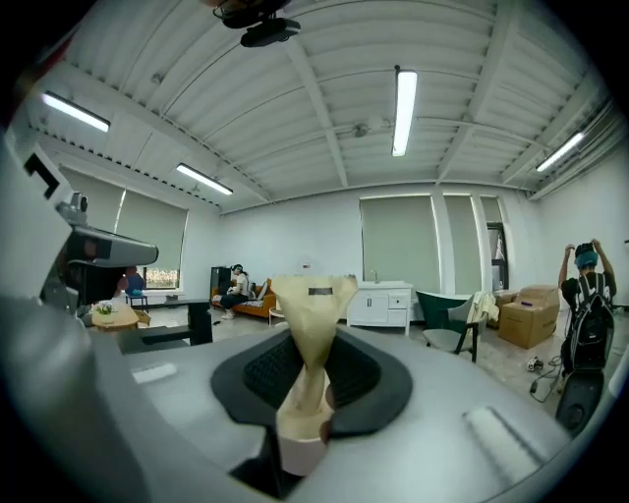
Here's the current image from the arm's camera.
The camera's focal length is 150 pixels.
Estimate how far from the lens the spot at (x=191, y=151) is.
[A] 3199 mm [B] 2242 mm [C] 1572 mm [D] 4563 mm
[C] 1572 mm
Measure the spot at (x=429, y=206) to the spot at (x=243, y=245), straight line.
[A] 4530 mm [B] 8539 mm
[A] 4530 mm
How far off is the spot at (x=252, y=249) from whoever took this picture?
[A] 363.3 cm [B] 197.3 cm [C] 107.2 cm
[A] 363.3 cm
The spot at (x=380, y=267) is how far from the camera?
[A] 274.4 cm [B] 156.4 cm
[A] 274.4 cm
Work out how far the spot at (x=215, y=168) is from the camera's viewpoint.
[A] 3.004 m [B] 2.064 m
[B] 2.064 m
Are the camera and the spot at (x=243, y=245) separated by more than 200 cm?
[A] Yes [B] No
[A] Yes
